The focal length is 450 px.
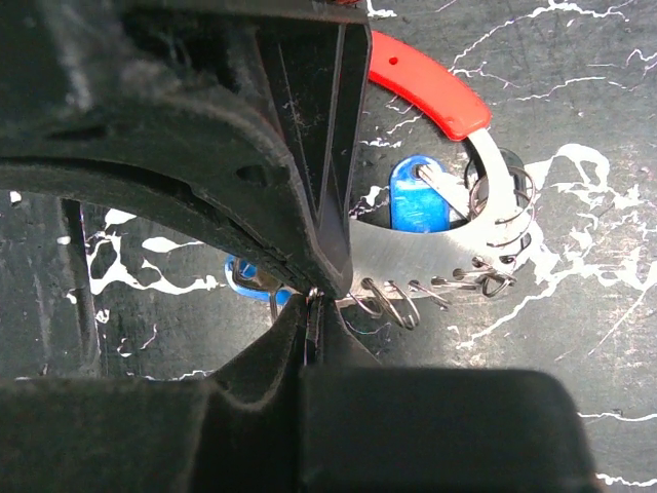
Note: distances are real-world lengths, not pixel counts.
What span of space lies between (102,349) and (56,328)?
1.01 inches

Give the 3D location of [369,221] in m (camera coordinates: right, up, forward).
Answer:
(0.016, 0.010, 0.177)

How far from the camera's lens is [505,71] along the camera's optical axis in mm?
165

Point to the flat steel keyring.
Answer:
(412, 259)

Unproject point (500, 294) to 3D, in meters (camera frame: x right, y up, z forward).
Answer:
(0.068, -0.019, 0.173)

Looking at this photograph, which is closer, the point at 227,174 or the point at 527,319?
the point at 227,174

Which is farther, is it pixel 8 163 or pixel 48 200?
pixel 48 200

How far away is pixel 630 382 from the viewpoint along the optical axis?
0.559ft

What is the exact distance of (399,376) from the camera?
0.033 metres

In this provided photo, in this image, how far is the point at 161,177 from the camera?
0.072 m

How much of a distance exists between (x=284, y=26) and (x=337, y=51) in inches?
1.14

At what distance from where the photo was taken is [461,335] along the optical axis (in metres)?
0.177

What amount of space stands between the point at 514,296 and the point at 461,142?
6.3cm

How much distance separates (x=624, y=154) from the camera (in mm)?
163

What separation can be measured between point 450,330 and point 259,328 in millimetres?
79

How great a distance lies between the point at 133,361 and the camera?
0.197m

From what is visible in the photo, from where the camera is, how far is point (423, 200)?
171mm

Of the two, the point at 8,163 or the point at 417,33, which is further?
the point at 417,33
